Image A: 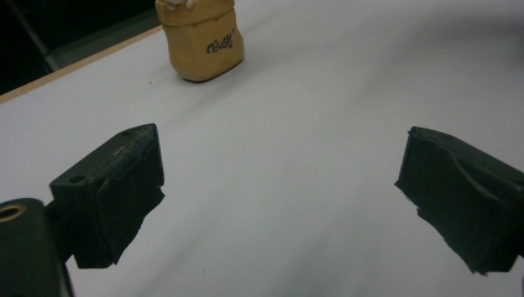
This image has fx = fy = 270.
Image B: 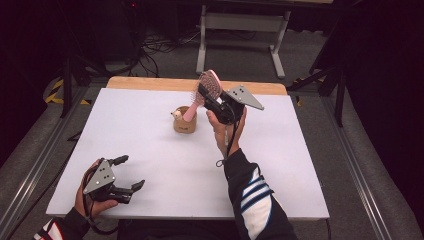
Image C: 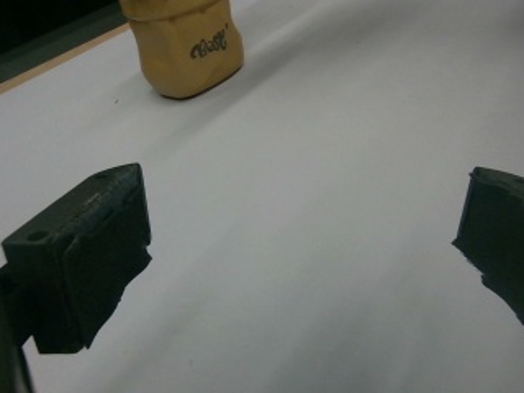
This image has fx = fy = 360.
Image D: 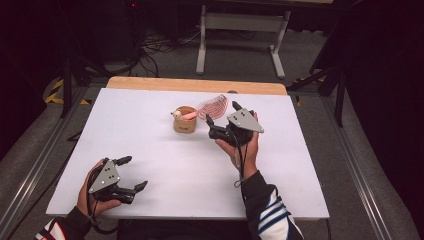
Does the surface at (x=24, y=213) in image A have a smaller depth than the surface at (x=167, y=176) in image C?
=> Yes
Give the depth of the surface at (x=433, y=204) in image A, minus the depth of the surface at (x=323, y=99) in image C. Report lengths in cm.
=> -16.8
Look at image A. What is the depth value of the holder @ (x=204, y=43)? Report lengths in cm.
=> 26.4
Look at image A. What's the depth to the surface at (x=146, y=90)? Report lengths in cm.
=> 29.7
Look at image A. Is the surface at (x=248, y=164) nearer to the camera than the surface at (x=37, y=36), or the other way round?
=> surface at (x=248, y=164)
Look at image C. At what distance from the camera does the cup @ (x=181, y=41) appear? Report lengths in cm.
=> 25.2
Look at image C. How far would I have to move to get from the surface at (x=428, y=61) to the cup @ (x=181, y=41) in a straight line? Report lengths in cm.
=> 18.0
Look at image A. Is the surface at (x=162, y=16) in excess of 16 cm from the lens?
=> Yes
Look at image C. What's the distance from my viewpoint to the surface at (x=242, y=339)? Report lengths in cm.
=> 13.7
